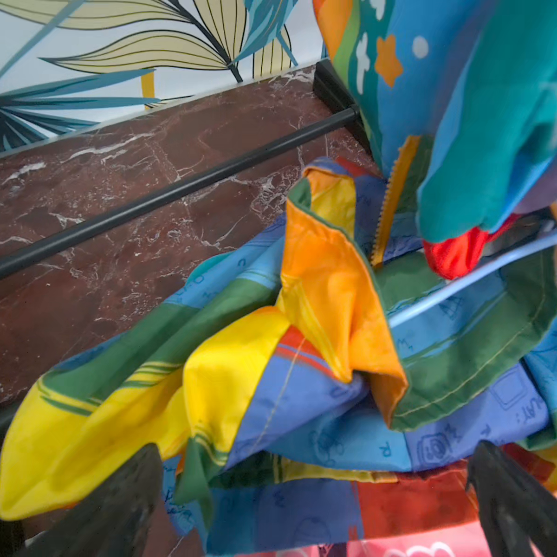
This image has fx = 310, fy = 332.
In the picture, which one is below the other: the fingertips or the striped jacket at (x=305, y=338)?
The fingertips

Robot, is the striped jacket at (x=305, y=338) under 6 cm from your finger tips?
Yep

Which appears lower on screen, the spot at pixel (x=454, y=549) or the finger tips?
The spot at pixel (x=454, y=549)

